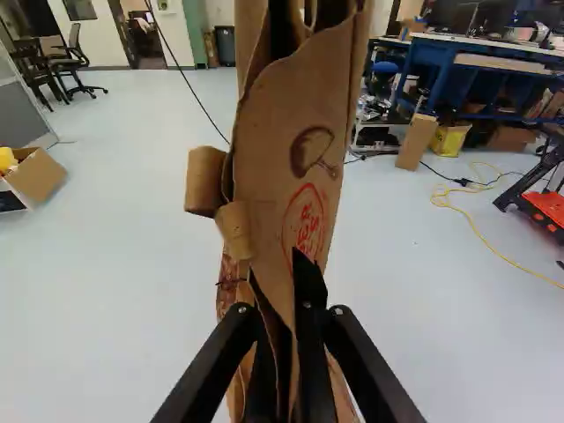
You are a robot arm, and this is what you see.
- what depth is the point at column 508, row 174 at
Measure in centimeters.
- 198.2 centimeters
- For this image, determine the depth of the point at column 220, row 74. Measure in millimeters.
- 4573 millimeters
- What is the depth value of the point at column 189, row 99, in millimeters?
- 3355 millimeters
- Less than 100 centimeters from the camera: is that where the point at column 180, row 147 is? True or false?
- False
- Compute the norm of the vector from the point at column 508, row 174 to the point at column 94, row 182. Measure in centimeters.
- 370.1 centimeters
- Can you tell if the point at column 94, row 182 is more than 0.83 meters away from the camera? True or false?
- True
